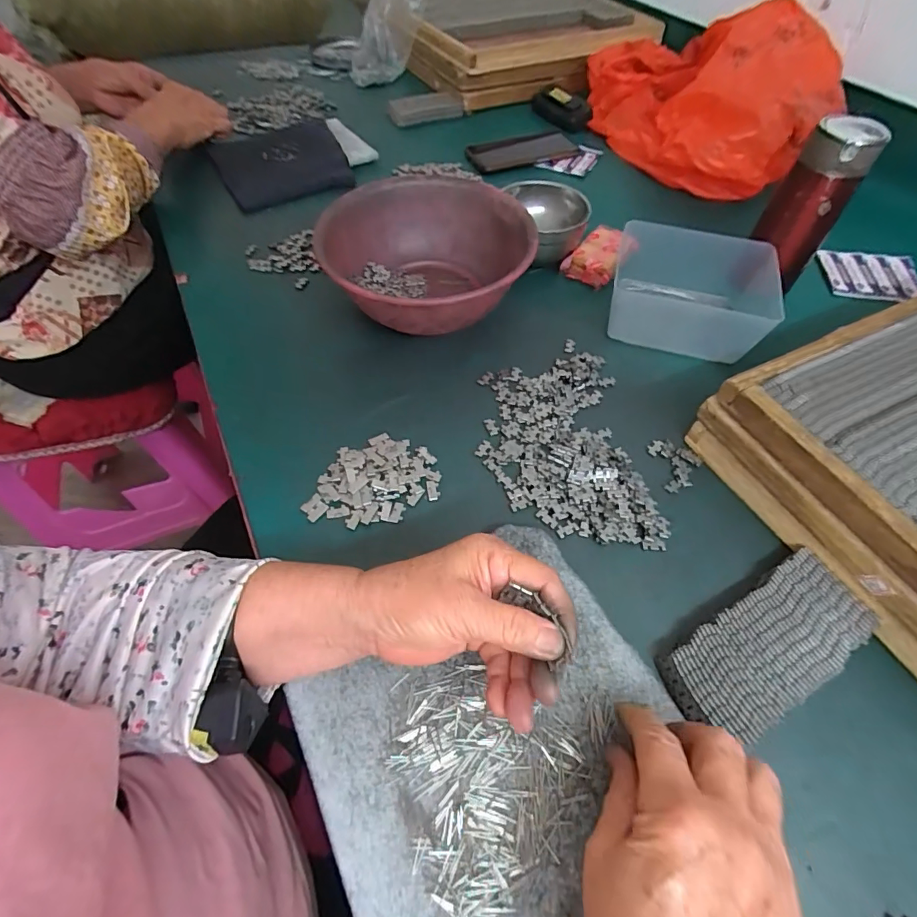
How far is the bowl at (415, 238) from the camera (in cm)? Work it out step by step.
Opposite edges: (312, 244), (538, 244)
Real span: about 23.8 cm
Span in the image = 538 - 312 = 226 px
Focal length: about 470 px
Distance = focal length * real span / span in the image = 470 * 23.8 / 226 = 49.5 cm
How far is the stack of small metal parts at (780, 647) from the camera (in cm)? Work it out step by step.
Opposite edges: (686, 718), (846, 587)
Real span: about 13.8 cm
Span in the image = sqrt((846 - 686)^2 + (718 - 587)^2) = 207 px
Distance = focal length * real span / span in the image = 470 * 13.8 / 207 = 31.3 cm
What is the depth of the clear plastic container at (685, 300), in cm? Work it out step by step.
Opposite edges: (613, 280), (784, 309)
Real span: about 18.3 cm
Span in the image = sqrt((784 - 613)^2 + (309 - 280)^2) = 173 px
Distance = focal length * real span / span in the image = 470 * 18.3 / 173 = 49.7 cm
